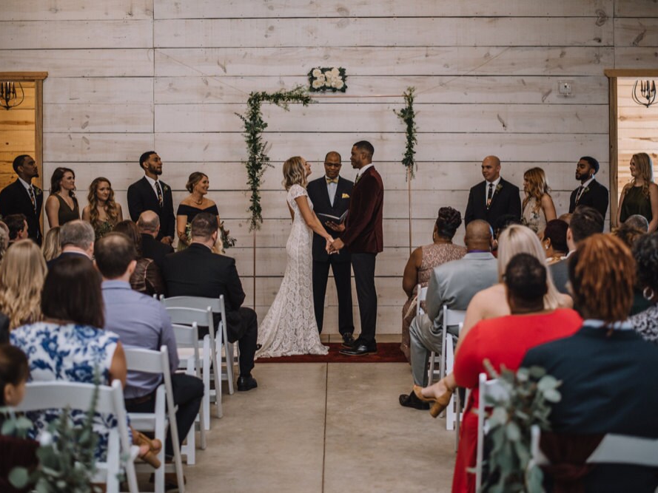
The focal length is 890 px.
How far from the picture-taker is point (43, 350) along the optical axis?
307 cm

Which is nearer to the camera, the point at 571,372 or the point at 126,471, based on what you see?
the point at 571,372

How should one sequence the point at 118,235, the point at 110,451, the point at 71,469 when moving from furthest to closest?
the point at 118,235
the point at 110,451
the point at 71,469

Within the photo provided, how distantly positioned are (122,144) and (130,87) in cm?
56

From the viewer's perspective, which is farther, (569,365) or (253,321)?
(253,321)

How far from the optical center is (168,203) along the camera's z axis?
8494mm

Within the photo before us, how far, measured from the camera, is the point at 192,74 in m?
8.73

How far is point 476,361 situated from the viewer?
318cm

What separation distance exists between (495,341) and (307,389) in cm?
320

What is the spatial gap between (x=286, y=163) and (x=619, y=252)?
5036mm

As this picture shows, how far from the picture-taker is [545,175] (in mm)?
8716

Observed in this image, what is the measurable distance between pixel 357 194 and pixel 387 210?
140 centimetres

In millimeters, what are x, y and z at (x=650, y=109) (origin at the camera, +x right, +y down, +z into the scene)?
(3835, -1635, 10667)

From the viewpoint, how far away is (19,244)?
3.74m

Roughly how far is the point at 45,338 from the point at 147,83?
6.04 m

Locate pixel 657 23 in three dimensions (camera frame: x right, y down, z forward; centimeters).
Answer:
(321, -218, 871)

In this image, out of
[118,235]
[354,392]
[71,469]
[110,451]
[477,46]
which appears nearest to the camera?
[71,469]

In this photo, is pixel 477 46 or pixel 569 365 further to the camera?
pixel 477 46

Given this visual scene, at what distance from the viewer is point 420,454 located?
4.72m

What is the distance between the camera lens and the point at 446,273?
5148 mm

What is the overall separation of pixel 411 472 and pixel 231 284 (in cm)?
193

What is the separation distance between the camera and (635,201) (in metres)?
7.90

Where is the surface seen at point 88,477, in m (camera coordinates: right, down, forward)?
(-0.66, 0.64, 2.47)
